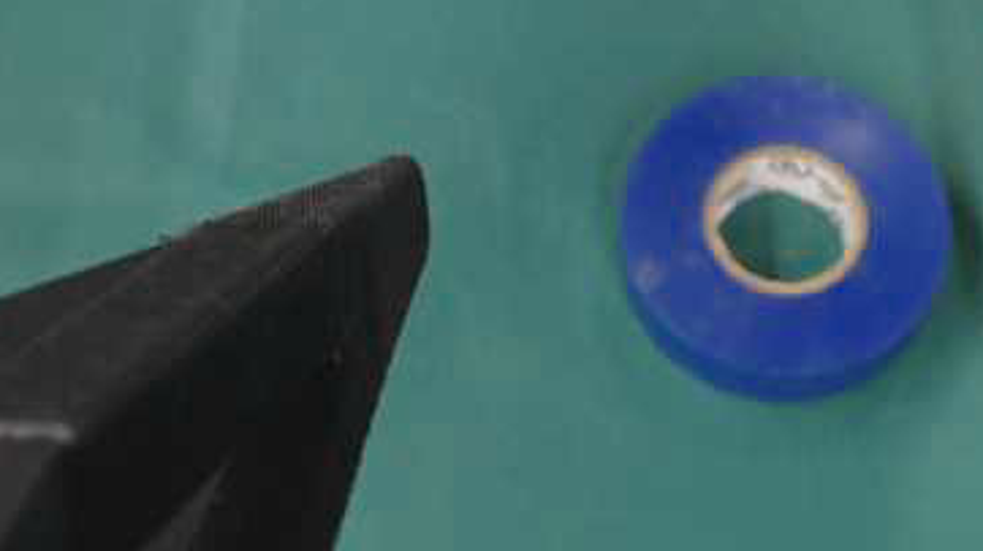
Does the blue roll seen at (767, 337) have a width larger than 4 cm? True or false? true
